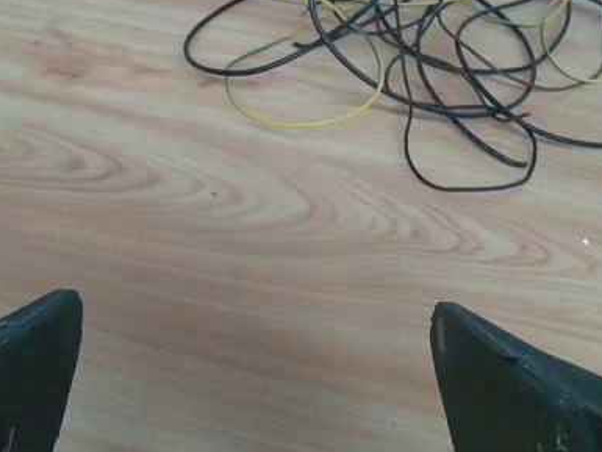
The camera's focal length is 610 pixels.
What's farther from the viewpoint: the surface at x=257, y=183 or the surface at x=249, y=49? Return JSON.
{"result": "surface at x=249, y=49"}

Quick one: depth of the surface at x=396, y=130 (inches)? Return JSON.
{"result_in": 11.6}

Estimate how far from the lens the surface at x=430, y=179 is. In inches, please. Return JSON.
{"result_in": 11.0}

Please report the distance between the lens and the surface at x=174, y=307. In inches, please. Return JSON.
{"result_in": 9.0}

